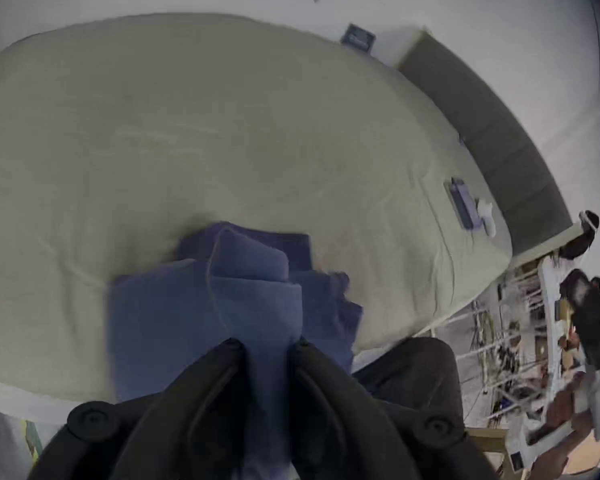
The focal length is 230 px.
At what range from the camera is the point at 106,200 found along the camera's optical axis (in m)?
0.19

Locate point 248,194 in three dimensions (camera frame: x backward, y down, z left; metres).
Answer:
(-0.272, -0.056, 0.062)

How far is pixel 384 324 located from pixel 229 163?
0.30m

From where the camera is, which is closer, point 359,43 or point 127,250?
point 127,250

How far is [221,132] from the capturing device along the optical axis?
29.3 cm

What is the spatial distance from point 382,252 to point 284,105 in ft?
1.03

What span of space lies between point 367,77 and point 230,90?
1.869 feet

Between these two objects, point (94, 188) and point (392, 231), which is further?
point (392, 231)

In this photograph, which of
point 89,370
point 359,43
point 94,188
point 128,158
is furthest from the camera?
point 359,43

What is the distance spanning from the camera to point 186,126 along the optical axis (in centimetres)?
27.3

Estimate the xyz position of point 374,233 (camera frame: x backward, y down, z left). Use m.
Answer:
(-0.345, -0.010, -0.116)

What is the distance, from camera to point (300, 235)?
277mm

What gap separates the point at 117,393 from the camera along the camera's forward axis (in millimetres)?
136

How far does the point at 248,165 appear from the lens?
0.29 meters

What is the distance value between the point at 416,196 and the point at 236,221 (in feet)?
1.25

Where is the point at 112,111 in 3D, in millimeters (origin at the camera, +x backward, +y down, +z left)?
(-229, -198, 277)

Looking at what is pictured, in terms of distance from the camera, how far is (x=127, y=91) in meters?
0.25

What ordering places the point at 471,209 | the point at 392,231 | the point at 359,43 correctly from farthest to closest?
the point at 359,43
the point at 471,209
the point at 392,231

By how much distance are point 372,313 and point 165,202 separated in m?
0.29

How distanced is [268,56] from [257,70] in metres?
0.12

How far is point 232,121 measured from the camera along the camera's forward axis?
1.021 feet

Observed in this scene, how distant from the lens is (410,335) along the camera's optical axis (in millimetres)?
325

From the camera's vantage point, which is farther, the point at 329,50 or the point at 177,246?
the point at 329,50
